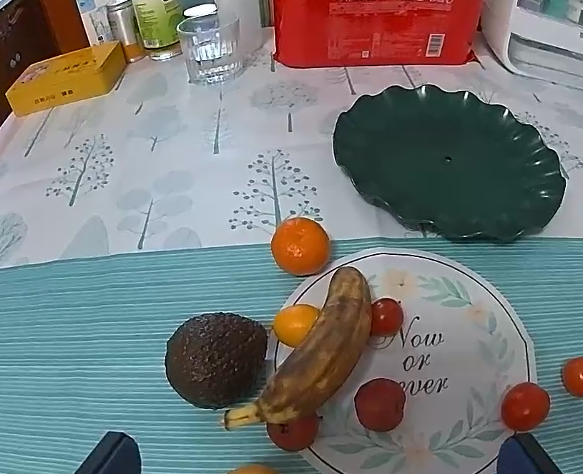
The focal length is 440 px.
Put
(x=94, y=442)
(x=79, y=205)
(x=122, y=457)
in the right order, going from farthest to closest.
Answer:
(x=79, y=205) > (x=94, y=442) > (x=122, y=457)

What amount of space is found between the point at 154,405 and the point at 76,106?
495 millimetres

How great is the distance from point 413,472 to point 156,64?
0.659 m

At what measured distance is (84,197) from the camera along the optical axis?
1.461 ft

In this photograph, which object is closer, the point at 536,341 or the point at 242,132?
the point at 536,341

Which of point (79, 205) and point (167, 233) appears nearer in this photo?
point (167, 233)

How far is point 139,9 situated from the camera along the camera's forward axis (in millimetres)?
590

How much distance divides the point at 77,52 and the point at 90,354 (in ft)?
1.781

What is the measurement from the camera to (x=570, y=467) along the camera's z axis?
9.23 inches

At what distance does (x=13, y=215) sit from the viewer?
0.443m

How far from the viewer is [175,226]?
15.89 inches

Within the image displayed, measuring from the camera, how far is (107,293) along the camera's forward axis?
360mm

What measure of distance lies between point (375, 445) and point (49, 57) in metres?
2.328

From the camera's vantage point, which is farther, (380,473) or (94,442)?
(94,442)

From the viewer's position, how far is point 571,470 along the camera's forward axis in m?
0.233

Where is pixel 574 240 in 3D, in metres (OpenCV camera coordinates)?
(0.276, -0.007, 0.370)

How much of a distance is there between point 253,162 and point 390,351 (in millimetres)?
246

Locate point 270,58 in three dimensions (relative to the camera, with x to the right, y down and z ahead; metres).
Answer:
(-0.034, -0.270, 0.623)

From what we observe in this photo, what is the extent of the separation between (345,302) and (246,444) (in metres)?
0.117

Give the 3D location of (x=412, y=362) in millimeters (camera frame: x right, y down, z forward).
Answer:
(88, 89, 300)

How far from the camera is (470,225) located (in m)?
0.372

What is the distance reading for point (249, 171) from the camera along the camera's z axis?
0.448m

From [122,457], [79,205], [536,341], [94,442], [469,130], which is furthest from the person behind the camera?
[469,130]
